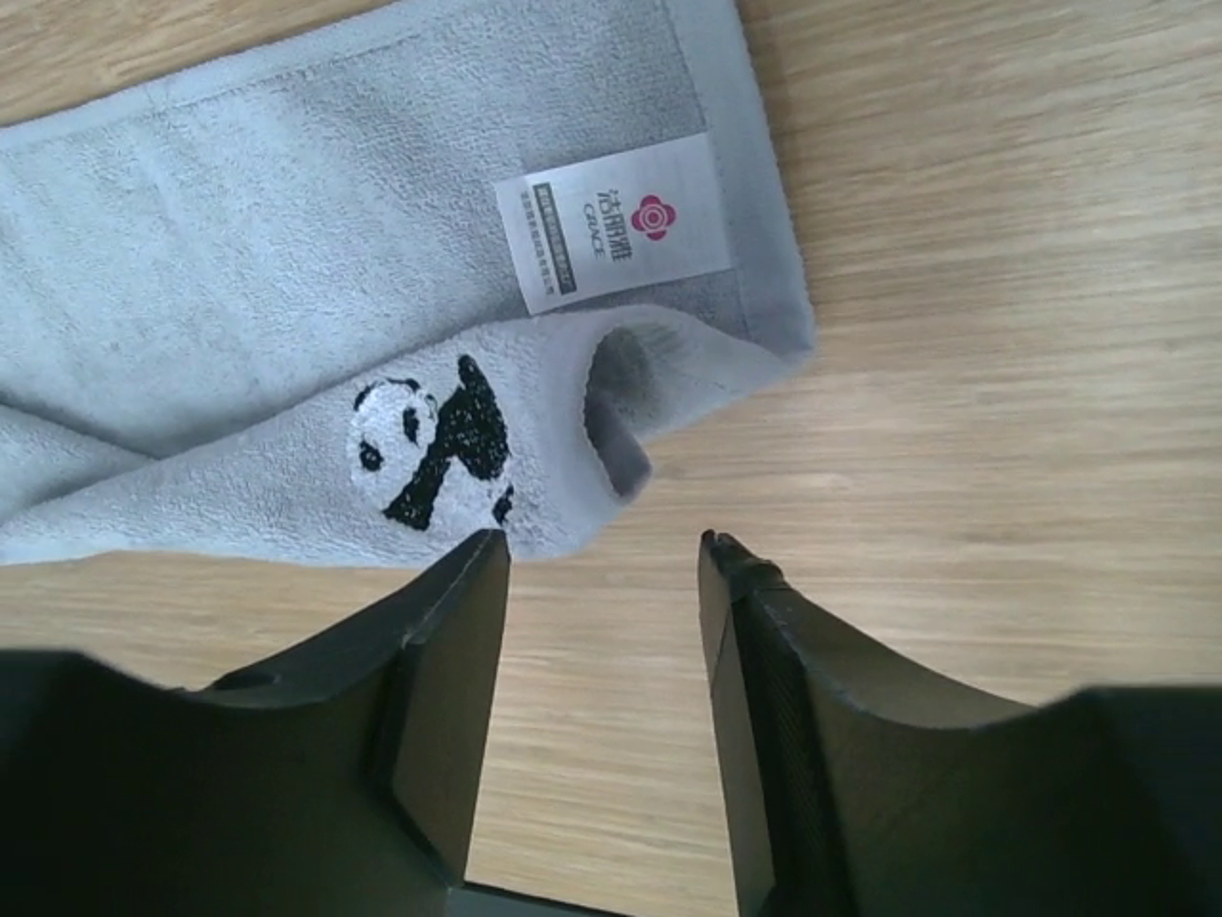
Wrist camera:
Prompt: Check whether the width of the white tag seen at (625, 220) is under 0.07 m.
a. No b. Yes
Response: b. Yes

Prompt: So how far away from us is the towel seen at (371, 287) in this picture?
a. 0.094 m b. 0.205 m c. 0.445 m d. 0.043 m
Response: b. 0.205 m

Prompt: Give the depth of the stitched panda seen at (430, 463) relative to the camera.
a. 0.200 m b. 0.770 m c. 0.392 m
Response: a. 0.200 m

